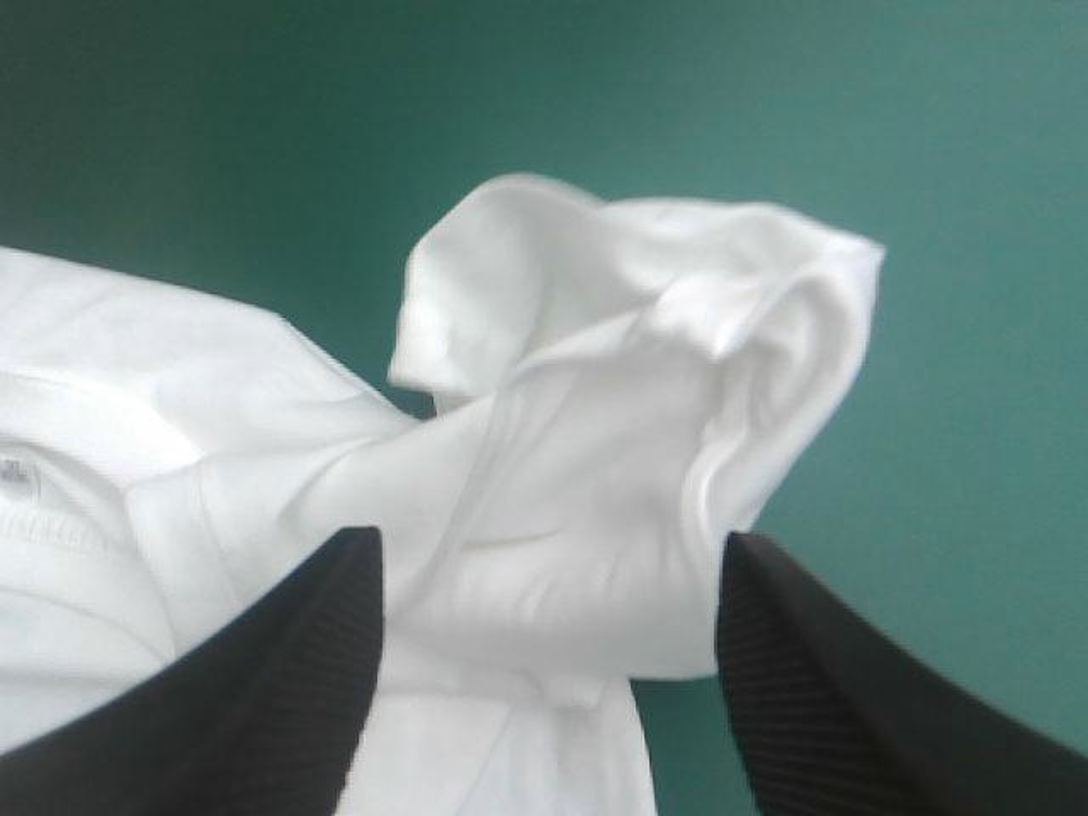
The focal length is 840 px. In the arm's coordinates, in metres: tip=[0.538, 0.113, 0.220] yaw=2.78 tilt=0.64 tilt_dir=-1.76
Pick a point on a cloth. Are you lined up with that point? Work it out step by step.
Cloth: at (633, 364)
Where the gripper would land if it went straight down: (591, 594)
Error right in the image ≈ 0.011 m
Error up in the image ≈ 0.059 m
Image right, in the arm's axes = (cos(yaw), sin(yaw)) = (cos(2.78), sin(2.78)) = (-0.935, 0.354)
Image up, in the arm's axes = (-sin(yaw), cos(yaw)) = (-0.354, -0.935)
Move = error right × image right + error up × image up = 0.011 × (-0.935, 0.354) + 0.059 × (-0.354, -0.935) = (-0.031, -0.051) m
Target = tip + move = (0.538, 0.113) + (-0.031, -0.051) = (0.507, 0.062) m
Length of the move = √((-0.031)² + (-0.051)²) = 0.060 m
Lined up (within 0.02 m)? 0.060 ≥ 0.02, so no
